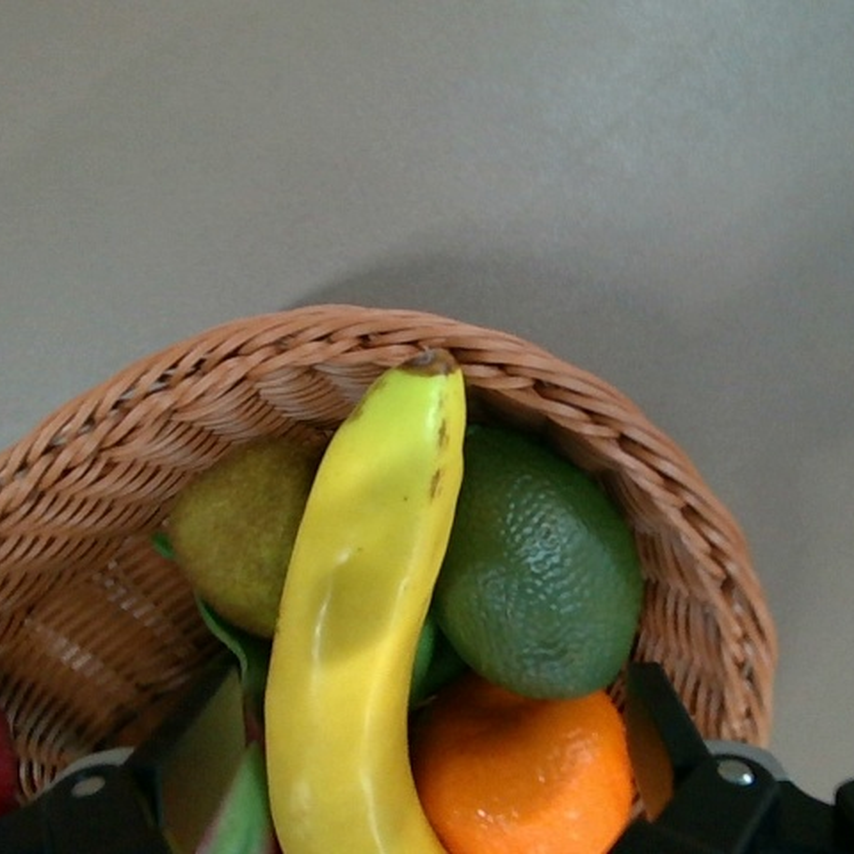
**Question:** If the gripper wants to steer clear of the yellow banana, which way should it move laterally?
**Answer:** right

**Question:** Considering only straight-line distance, is the yellow-green pear within 1in of the gripper's fingertips? Return a boolean.
**Answer:** false

**Question:** one word, left or right: which side of the green citrus fruit at (536, 561) is the yellow banana on in the picture?
**Answer:** left

**Question:** Quick one: is the gripper right or left of the orange at (529, 773) in the frame?
**Answer:** left

**Question:** I need the image direction: is the yellow banana up or down from the orange at (529, 773) in this shot?
**Answer:** up

**Question:** Hey, in this wrist-cam shot, is the orange at (529, 773) down or up from the green citrus fruit at (536, 561)?
**Answer:** down

**Question:** Is the gripper's fingertip position past the orange at (529, 773) after moving 0.9in forward? Return a boolean.
**Answer:** false

